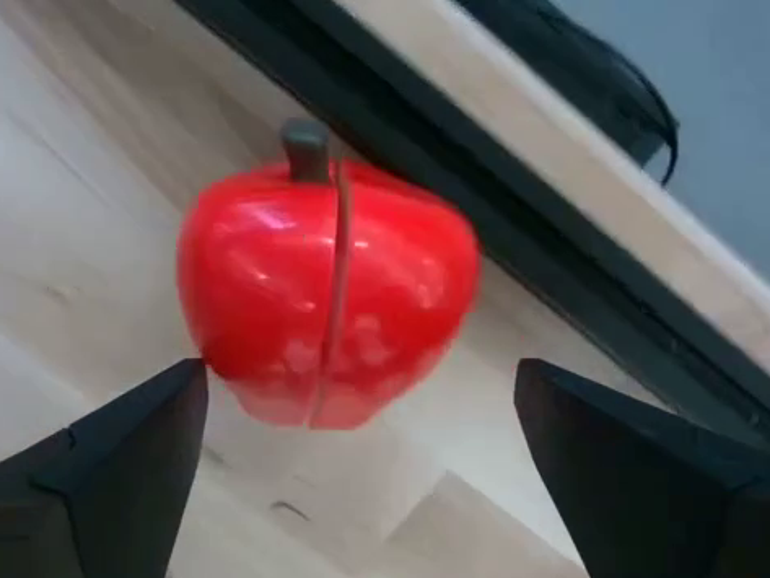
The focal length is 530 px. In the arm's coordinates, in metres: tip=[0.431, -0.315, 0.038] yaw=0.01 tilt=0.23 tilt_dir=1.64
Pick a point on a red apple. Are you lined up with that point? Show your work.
Red apple: pixel (326, 293)
Spot straight below the gripper: (379, 381)
Error right in the picture ≈ -0.011 m
Error up in the picture ≈ 0.019 m
Picture right, in the arm's axes = (cos(yaw), sin(yaw)) = (cos(0.01), sin(0.01)) = (1.000, 0.010)
Picture up, in the arm's axes = (-sin(yaw), cos(yaw)) = (-0.010, 1.000)
Move = error right * picture right + error up * picture up = -0.011 * (1.000, 0.010) + 0.019 * (-0.010, 1.000) = (-0.011, 0.019) m
Goal = tip + move = (0.431, -0.315) + (-0.011, 0.019) = (0.420, -0.296) m
Distance to move = sqrt((-0.011)^2 + 0.019^2) = 0.022 m
Lined up (within 0.02 m)? 0.022 >= 0.02, so no
